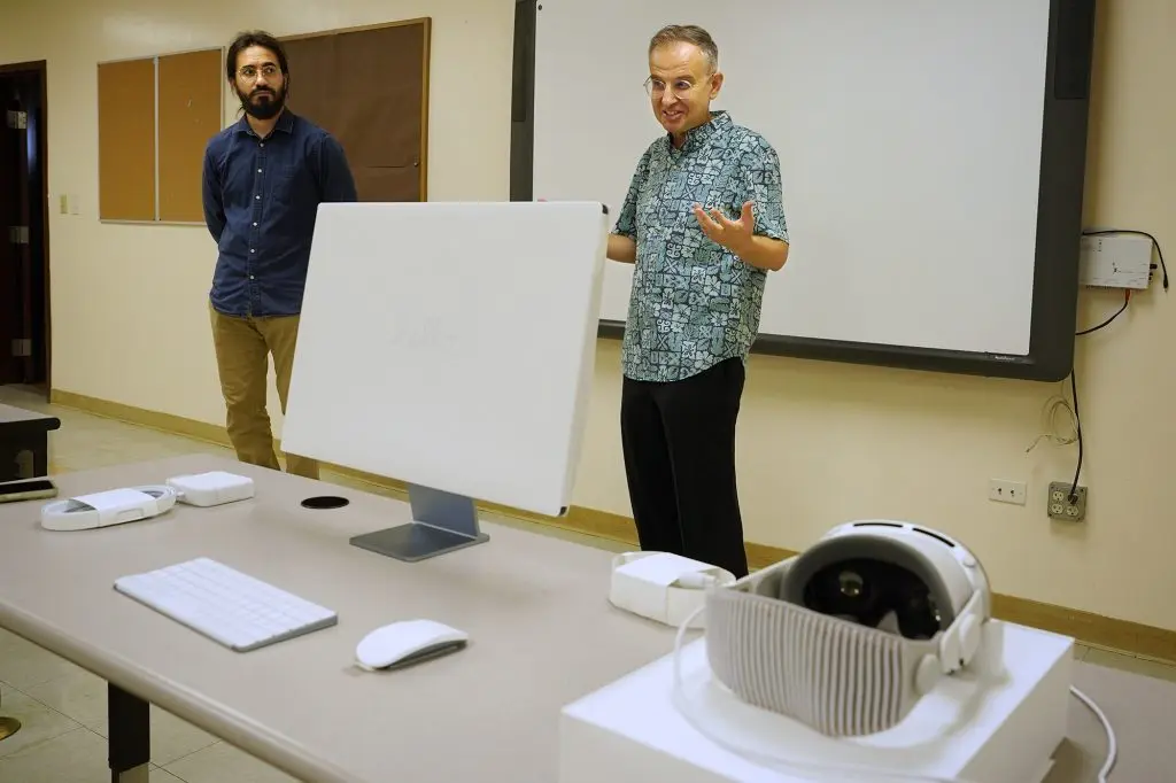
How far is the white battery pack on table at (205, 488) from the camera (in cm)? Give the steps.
Edge pixels: (175, 494), (254, 482)
Physical size ≈ 12.1 cm
Size in the image = √((254 − 175)² + (494 − 482)²) = 80 px
Focal length ≈ 1010 px
Distance from the camera = focal length × physical size / size in the image = 1010 × 12.1 / 80 = 152.8 cm
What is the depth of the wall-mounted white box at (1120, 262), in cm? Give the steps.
Edge pixels: (1080, 262), (1152, 262)
Physical size ≈ 18.4 cm
Size in the image = 1152 − 1080 = 72 px
Distance from the camera = focal length × physical size / size in the image = 1010 × 18.4 / 72 = 258.1 cm
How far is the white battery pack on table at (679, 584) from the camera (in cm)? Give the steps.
Edge pixels: (620, 554), (723, 584)
Physical size ≈ 11.8 cm
Size in the image = √((723 − 620)² + (584 − 554)²) = 107 px
Distance from the camera = focal length × physical size / size in the image = 1010 × 11.8 / 107 = 111.4 cm
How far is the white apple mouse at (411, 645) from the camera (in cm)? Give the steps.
Edge pixels: (355, 661), (463, 631)
Physical size ≈ 10.8 cm
Size in the image = √((463 − 355)² + (661 − 631)²) = 112 px
Distance from the camera = focal length × physical size / size in the image = 1010 × 10.8 / 112 = 97.4 cm
